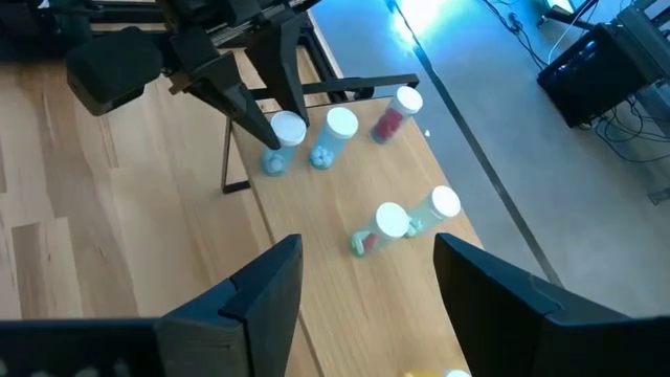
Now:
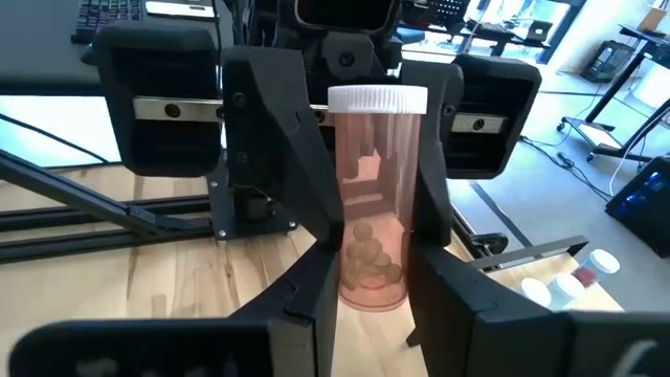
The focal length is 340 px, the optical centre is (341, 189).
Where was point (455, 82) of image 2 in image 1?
out of view
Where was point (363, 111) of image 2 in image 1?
out of view
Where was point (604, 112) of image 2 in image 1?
out of view
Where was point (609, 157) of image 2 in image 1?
[559, 22]
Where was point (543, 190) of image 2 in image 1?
[484, 53]
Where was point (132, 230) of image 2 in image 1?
out of view
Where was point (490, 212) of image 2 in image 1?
[423, 73]
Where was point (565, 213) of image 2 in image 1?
[498, 79]
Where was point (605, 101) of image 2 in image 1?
out of view
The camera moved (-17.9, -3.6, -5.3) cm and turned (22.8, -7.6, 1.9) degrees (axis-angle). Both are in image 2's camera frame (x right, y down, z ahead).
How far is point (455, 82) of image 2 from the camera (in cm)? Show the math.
Same point in image 1: out of view, so can't triangulate
Depth ~ 14.3 cm
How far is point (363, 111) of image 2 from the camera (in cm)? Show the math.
Same point in image 1: out of view, so can't triangulate
Depth ~ 8.6 cm
